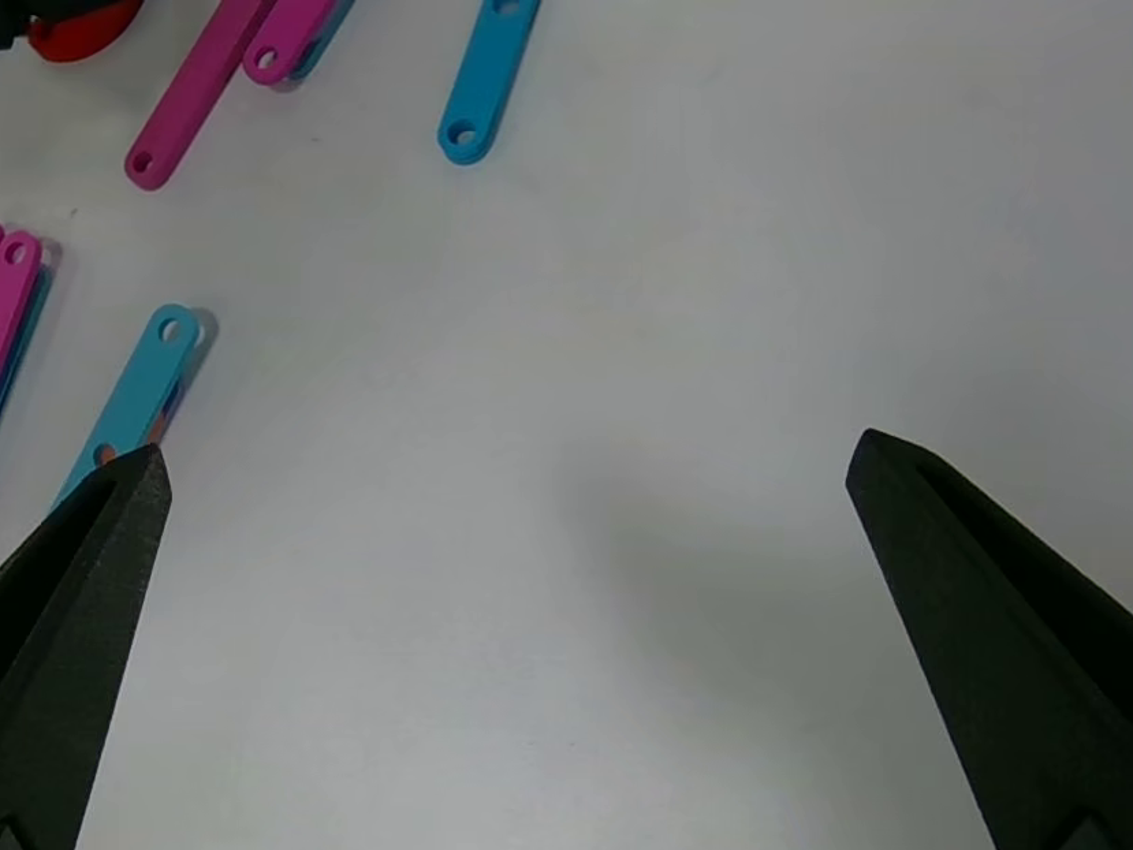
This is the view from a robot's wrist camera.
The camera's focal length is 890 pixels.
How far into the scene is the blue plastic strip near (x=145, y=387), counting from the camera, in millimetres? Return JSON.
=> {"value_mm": 313}
